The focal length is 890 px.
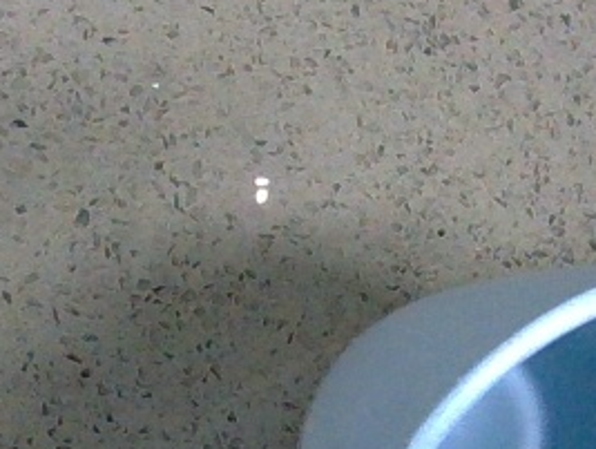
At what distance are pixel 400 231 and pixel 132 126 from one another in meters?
0.067

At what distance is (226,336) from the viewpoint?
0.198 meters

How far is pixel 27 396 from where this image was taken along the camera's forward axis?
182mm

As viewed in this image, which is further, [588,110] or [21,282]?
[588,110]

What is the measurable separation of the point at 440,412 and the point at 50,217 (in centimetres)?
13.6

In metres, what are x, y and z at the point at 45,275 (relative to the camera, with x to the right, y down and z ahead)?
(-0.055, 0.011, 0.191)

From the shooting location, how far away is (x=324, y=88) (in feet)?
0.727

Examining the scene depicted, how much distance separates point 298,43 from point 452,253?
6.3 cm

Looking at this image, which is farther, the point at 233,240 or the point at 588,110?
the point at 588,110

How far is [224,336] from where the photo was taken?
0.198m

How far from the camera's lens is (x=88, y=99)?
205 mm

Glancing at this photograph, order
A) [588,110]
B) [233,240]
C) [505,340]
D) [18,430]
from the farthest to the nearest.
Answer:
[588,110]
[233,240]
[18,430]
[505,340]

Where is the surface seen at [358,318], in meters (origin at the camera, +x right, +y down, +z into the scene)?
(0.014, 0.022, 0.206)

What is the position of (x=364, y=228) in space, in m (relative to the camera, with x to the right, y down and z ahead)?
(0.016, 0.002, 0.214)

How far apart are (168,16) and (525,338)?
0.516 feet

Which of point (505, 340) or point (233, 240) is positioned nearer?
point (505, 340)

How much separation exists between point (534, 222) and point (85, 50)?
4.54 inches

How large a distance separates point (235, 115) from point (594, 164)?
93 mm

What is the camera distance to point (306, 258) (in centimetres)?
20.8

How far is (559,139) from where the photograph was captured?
0.770 feet

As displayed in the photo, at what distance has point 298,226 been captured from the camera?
0.688 feet

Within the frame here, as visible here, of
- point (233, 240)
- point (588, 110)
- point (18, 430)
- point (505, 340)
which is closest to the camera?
point (505, 340)

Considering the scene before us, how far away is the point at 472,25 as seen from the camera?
23.8cm
